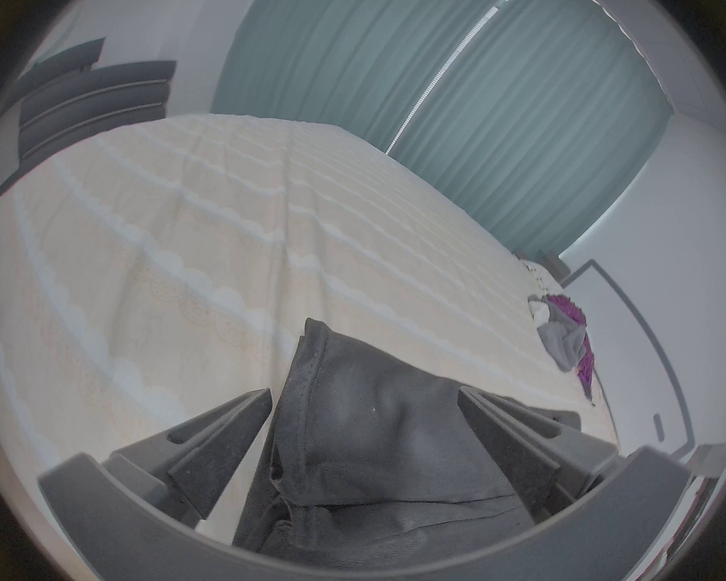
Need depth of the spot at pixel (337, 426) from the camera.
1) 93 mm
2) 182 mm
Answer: 1) 93 mm
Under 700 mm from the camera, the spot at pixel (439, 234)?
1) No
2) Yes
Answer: 2) Yes
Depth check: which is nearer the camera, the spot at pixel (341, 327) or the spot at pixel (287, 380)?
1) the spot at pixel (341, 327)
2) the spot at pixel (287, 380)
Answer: 2) the spot at pixel (287, 380)
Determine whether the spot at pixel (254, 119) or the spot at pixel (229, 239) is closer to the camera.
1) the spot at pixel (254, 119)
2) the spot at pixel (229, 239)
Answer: 2) the spot at pixel (229, 239)
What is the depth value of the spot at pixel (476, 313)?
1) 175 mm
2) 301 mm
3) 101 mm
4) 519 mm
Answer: 2) 301 mm
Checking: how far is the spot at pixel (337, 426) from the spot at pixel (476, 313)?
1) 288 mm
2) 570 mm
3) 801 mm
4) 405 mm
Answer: 1) 288 mm
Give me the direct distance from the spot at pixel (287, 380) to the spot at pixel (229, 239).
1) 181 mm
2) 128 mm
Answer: 2) 128 mm
